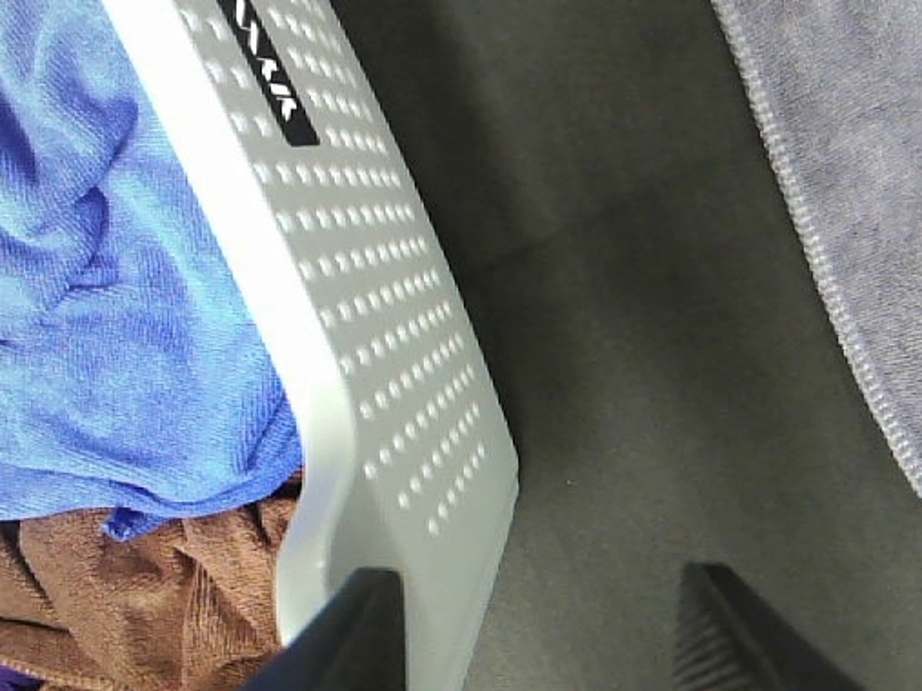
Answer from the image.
What's the distance between the gripper's fingertips and the bright blue cloth @ (x=120, y=386)? No need to be exact.
19 cm.
